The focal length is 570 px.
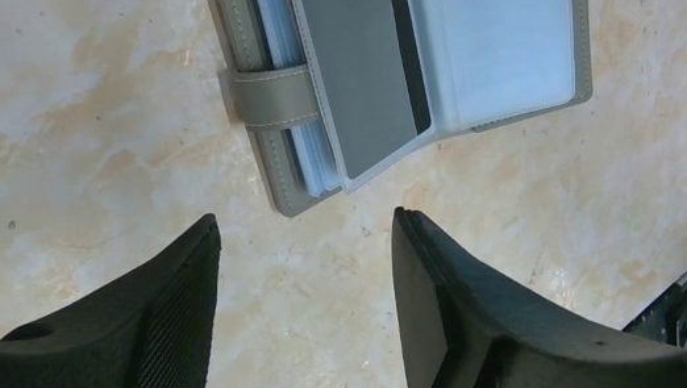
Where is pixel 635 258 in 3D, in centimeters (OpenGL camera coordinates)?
(20.0, -4.4, -40.4)

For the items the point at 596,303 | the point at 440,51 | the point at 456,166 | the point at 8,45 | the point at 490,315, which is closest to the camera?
the point at 490,315

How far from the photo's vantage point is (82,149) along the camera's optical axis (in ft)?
0.583

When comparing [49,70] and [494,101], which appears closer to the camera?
[49,70]

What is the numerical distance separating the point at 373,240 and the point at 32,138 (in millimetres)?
147

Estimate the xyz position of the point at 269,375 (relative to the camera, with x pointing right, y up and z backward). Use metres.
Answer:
(-0.032, -0.076, -0.244)

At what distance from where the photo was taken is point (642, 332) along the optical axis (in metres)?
0.433

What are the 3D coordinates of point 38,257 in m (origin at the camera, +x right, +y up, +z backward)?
(-0.098, -0.020, -0.179)

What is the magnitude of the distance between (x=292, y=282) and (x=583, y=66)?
15.7 centimetres

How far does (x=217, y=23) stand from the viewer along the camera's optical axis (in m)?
0.193

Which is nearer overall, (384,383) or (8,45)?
(8,45)

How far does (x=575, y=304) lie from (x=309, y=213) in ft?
0.723

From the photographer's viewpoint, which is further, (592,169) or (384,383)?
(592,169)

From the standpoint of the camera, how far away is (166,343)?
0.273 ft

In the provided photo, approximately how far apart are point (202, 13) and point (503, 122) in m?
0.146

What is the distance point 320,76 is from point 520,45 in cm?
9.5

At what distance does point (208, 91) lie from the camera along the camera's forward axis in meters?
0.197

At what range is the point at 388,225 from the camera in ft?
0.865

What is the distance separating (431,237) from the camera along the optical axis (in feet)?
0.432

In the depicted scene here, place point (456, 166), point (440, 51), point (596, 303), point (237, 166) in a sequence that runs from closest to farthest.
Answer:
1. point (237, 166)
2. point (440, 51)
3. point (456, 166)
4. point (596, 303)

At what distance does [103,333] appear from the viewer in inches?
2.85

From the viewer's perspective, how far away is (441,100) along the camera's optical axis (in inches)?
9.68

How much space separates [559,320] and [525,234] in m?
0.245
